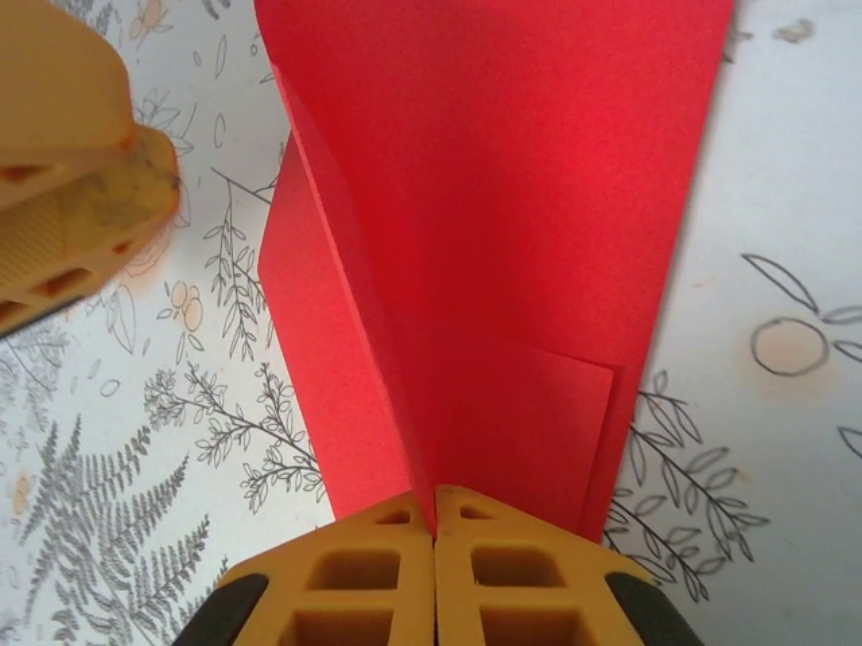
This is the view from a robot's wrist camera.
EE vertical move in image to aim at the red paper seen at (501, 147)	up
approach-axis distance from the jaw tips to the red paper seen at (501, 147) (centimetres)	3.4
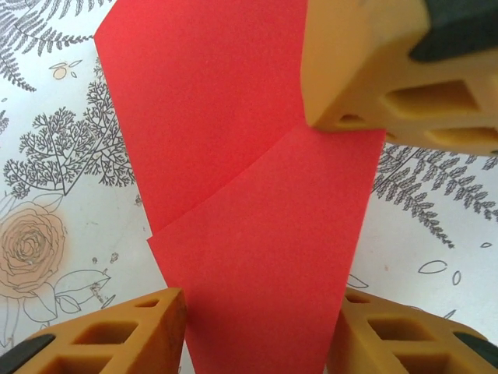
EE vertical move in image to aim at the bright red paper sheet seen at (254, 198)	up
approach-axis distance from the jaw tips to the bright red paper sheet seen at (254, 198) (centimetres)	0.6
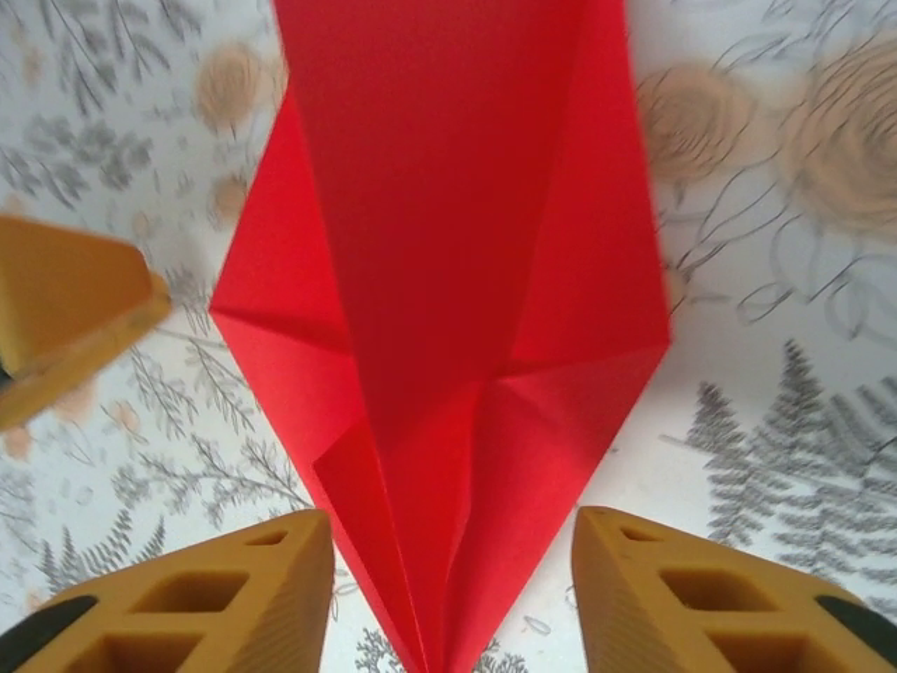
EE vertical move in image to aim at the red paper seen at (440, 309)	up
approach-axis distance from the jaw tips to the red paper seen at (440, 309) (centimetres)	4.4
